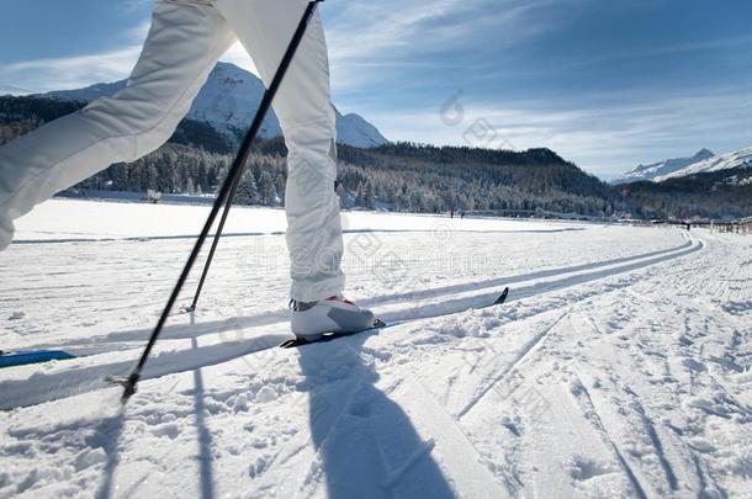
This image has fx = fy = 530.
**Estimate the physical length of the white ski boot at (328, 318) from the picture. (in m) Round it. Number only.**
0.3

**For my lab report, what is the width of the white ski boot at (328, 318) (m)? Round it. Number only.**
0.1

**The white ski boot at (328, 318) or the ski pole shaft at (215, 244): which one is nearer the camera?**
white ski boot

